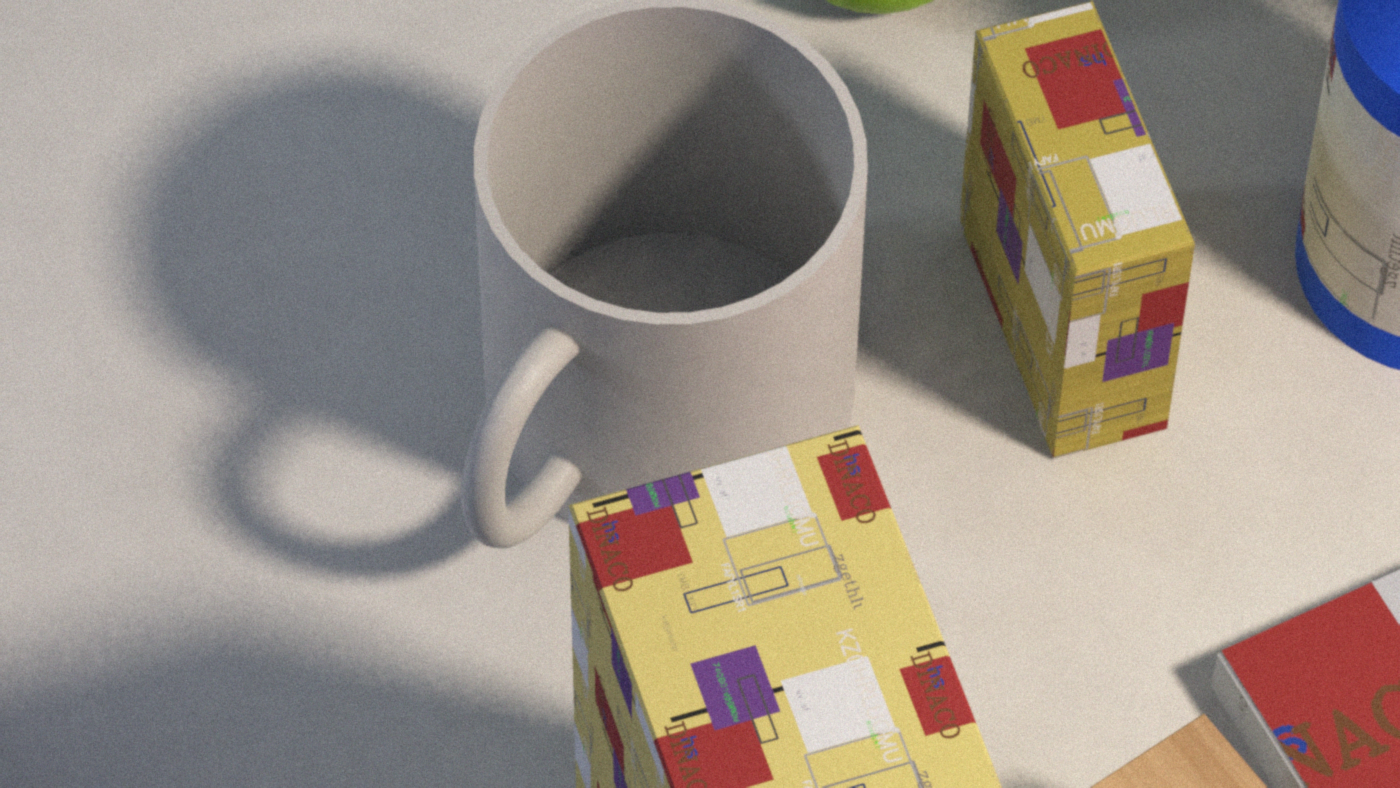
Which is nearer to us in this shot, the mug @ <659, 218> or the spot at pixel <912, 607>? Answer in a sentence. Answer: That's the spot at pixel <912, 607>.
what depth is the spot at pixel <1261, 454> at
Answer in a sentence. Answer: I'd estimate 1.34 m.
Estimate, in the real 3D scene, the distance from the spot at pixel <1261, 454> to the box @ <1074, 229>. Tell me briefly. Answer: Around 0.10 m, point to point.
Estimate how far from the lens the box @ <1074, 229> is. Tell me briefly. Answer: 1.27 m from the camera.
0.7 m — is the spot at pixel <1257, 271> closer than that to the camera? Write 1 for yes and 0 for no. Answer: 0
depth from camera for the spot at pixel <679, 76>
Answer in a sentence. Answer: The camera is 1.31 m from the spot at pixel <679, 76>.
